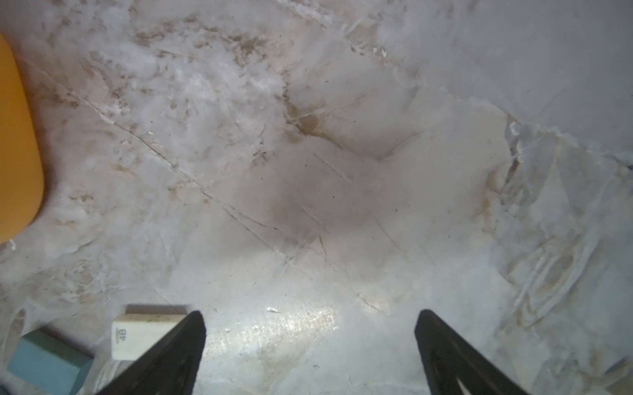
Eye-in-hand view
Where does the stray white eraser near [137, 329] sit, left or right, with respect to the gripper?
left
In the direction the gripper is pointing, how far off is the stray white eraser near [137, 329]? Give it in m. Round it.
0.03
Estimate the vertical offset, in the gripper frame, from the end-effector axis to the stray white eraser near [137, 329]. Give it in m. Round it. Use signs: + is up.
-0.05
